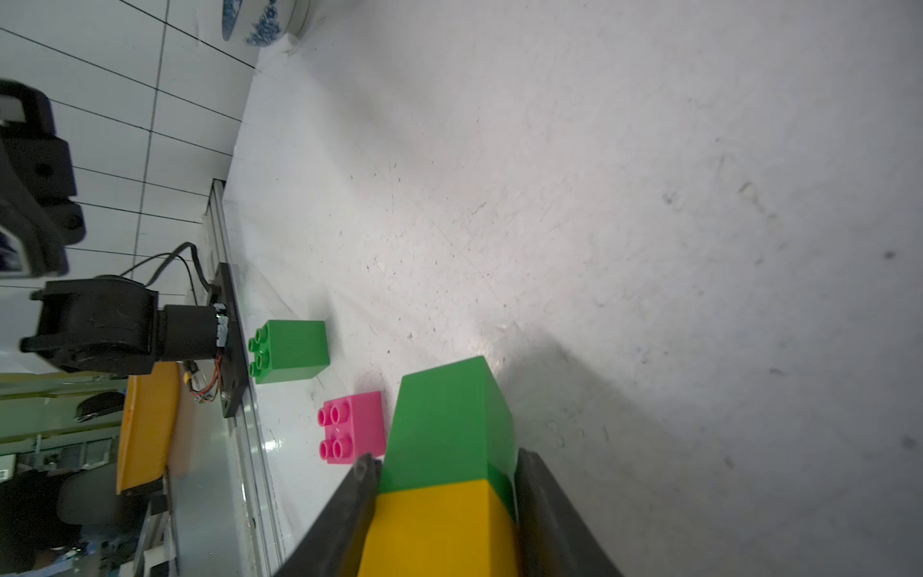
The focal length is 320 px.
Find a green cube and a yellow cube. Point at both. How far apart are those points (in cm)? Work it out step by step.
Green cube: pixel (449, 420), depth ~ 9.3 cm
Yellow cube: pixel (440, 529), depth ~ 7.2 cm
Gap across the image ~ 1.5 cm
Depth gap = 9.3 - 7.2 = 2.1 cm
Distance = sqrt(gap across the image**2 + depth gap**2) = sqrt(1.5**2 + 2.1**2) = 2.6 cm
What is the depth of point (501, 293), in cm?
13.0
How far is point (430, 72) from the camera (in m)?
0.174
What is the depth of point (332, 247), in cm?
23.8
